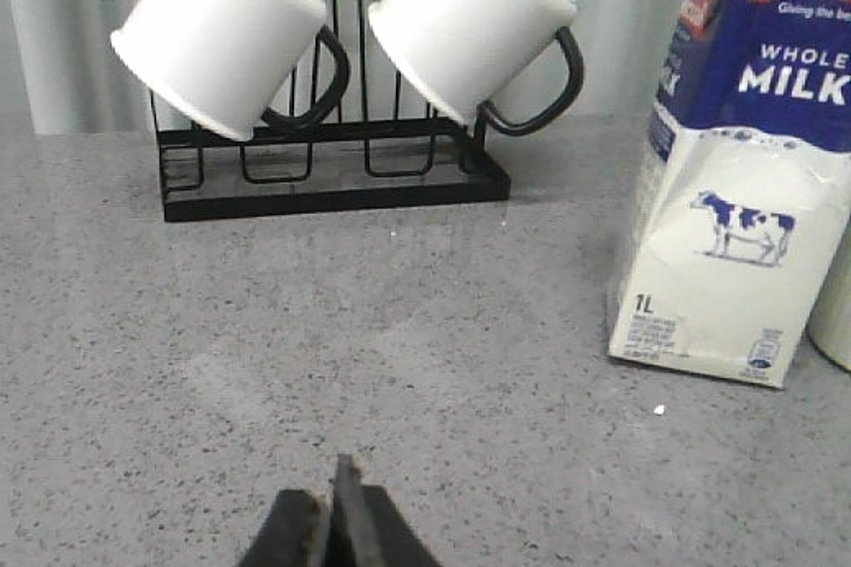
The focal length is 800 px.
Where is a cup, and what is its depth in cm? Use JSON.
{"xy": [217, 58], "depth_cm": 42.2}
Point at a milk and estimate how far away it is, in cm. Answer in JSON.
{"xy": [743, 193], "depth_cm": 31.7}
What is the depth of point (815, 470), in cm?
31.6
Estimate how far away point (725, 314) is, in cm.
34.6
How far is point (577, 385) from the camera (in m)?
0.362
